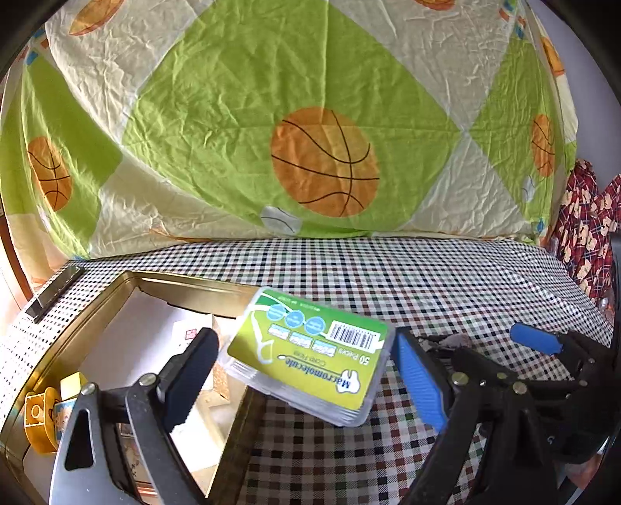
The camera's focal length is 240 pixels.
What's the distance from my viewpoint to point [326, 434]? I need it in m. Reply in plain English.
Roughly 0.135 m from the viewpoint.
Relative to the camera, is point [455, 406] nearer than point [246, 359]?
Yes.
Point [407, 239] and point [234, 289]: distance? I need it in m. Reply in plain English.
It comes to 0.319 m.
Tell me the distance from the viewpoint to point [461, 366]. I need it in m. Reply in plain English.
It's about 0.118 m away.
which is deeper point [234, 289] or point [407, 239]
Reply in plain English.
I'd go with point [407, 239].
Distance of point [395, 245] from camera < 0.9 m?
Yes.
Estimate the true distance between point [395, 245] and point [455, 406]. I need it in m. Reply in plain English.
Looks like 0.348 m.
